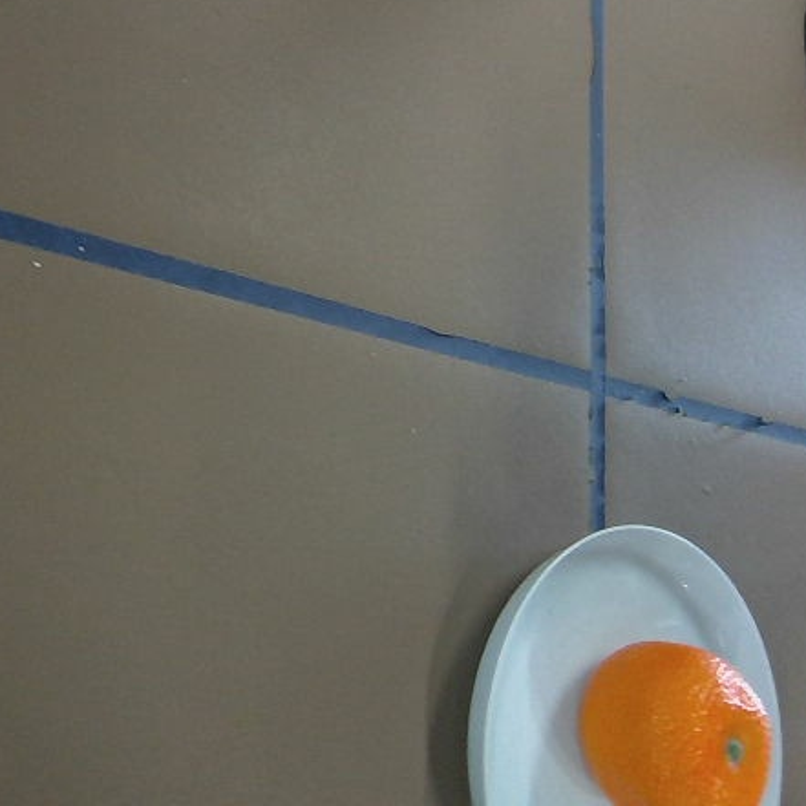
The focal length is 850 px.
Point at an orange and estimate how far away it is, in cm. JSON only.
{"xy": [675, 726], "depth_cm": 33.8}
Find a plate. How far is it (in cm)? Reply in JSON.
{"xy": [530, 697], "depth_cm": 35.7}
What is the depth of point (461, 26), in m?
0.40
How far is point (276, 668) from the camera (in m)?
0.31
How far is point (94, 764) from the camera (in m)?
0.27
